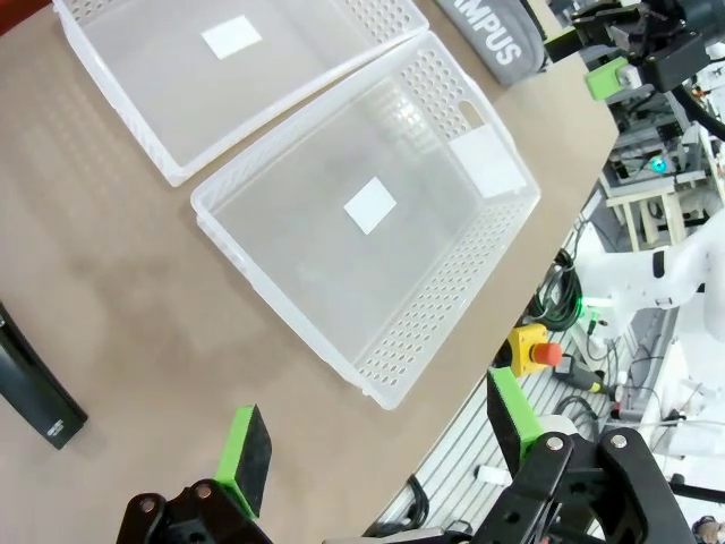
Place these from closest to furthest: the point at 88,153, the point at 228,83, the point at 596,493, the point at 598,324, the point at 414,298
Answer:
the point at 596,493 < the point at 88,153 < the point at 228,83 < the point at 414,298 < the point at 598,324

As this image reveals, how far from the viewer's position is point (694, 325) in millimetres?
2317

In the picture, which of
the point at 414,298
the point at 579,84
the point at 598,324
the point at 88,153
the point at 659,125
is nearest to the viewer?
the point at 88,153

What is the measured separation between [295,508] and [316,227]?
10.17 inches

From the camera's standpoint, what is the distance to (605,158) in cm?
65.6

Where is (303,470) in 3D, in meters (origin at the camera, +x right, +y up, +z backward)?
(-0.054, -0.174, -0.342)

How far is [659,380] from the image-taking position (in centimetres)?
81.8

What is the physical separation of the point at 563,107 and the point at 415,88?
344 millimetres

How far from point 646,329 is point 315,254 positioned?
2695 millimetres

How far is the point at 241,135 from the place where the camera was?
0.852ft

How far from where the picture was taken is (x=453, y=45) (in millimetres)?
472

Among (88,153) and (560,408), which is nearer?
(88,153)

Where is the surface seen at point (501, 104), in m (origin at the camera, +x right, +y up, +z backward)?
(0.189, 0.238, -0.509)

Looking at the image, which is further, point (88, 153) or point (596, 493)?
point (88, 153)

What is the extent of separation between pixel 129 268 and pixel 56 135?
0.131m

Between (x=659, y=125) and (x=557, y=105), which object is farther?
(x=659, y=125)

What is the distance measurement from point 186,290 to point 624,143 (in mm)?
2406

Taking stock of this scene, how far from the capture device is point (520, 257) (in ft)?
1.650

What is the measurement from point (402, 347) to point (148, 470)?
0.791 feet

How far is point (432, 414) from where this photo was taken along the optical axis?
1.372 ft

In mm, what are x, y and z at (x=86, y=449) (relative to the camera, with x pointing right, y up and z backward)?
(-217, -134, -251)

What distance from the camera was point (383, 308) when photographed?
392 mm

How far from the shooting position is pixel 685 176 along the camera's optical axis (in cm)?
162.5
